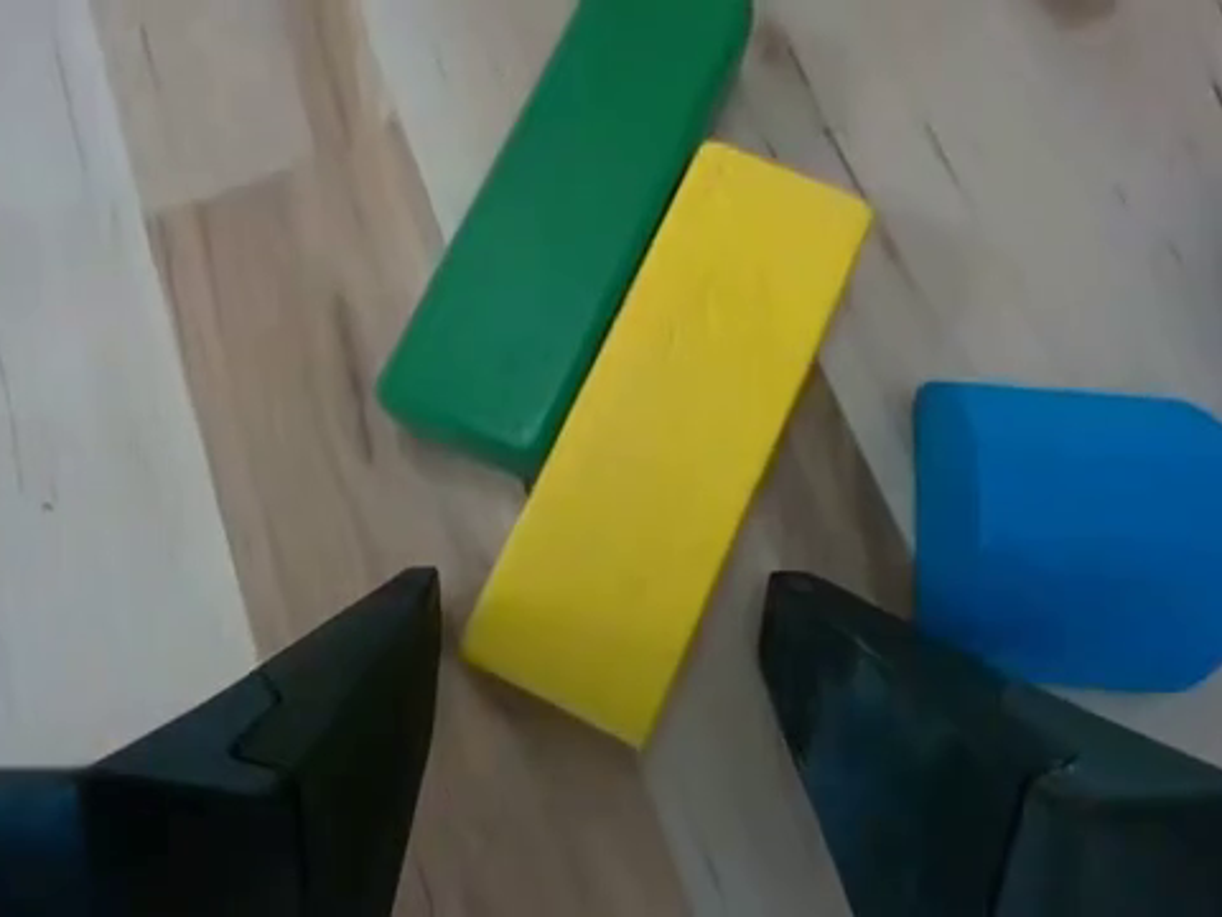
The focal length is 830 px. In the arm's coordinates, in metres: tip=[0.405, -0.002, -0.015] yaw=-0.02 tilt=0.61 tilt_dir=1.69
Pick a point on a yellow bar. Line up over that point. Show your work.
Yellow bar: at (670, 485)
Where the gripper would land: (616, 609)
Error right in the picture ≈ 0.007 m
Error up in the picture ≈ 0.012 m
Picture right, in the arm's axes = (cos(yaw), sin(yaw)) = (cos(-0.02), sin(-0.02)) = (1.000, -0.020)
Picture up, in the arm's axes = (-sin(yaw), cos(yaw)) = (0.020, 1.000)
Move = error right × picture right + error up × picture up = 0.007 × (1.000, -0.020) + 0.012 × (0.020, 1.000) = (0.007, 0.012) m
Goal = tip + move = (0.405, -0.002) + (0.007, 0.012) = (0.412, 0.010) m
Distance to move = √(0.007² + 0.012²) = 0.014 m
Already lined up (within 0.02 m)? 0.014 < 0.02, so yes
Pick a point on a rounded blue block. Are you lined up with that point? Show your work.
Rounded blue block: at (1088, 528)
Where the gripper would land: (616, 609)
Error right in the picture ≈ 0.051 m
Error up in the picture ≈ 0.006 m
Picture right, in the arm's axes = (cos(yaw), sin(yaw)) = (cos(-0.02), sin(-0.02)) = (1.000, -0.020)
Picture up, in the arm's axes = (-sin(yaw), cos(yaw)) = (0.020, 1.000)
Move = error right × picture right + error up × picture up = 0.051 × (1.000, -0.020) + 0.006 × (0.020, 1.000) = (0.051, 0.005) m
Goal = tip + move = (0.405, -0.002) + (0.051, 0.005) = (0.456, 0.003) m
Distance to move = √(0.051² + 0.005²) = 0.051 m
Lined up (within 0.02 m)? 0.051 ≥ 0.02, so no
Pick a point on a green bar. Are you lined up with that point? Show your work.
Green bar: at (566, 230)
Where the gripper would land: (616, 609)
Error right in the picture ≈ -0.005 m
Error up in the picture ≈ 0.046 m
Picture right, in the arm's axes = (cos(yaw), sin(yaw)) = (cos(-0.02), sin(-0.02)) = (1.000, -0.020)
Picture up, in the arm's axes = (-sin(yaw), cos(yaw)) = (0.020, 1.000)
Move = error right × picture right + error up × picture up = -0.005 × (1.000, -0.020) + 0.046 × (0.020, 1.000) = (-0.004, 0.046) m
Goal = tip + move = (0.405, -0.002) + (-0.004, 0.046) = (0.401, 0.044) m
Distance to move = √((-0.004)² + 0.046²) = 0.046 m
Lined up (within 0.02 m)? 0.046 ≥ 0.02, so no
